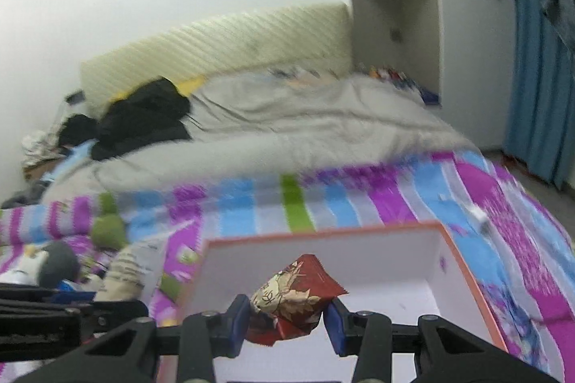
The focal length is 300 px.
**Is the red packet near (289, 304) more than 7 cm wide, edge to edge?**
No

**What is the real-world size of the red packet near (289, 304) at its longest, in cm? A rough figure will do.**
6 cm

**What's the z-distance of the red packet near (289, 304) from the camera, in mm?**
145 mm

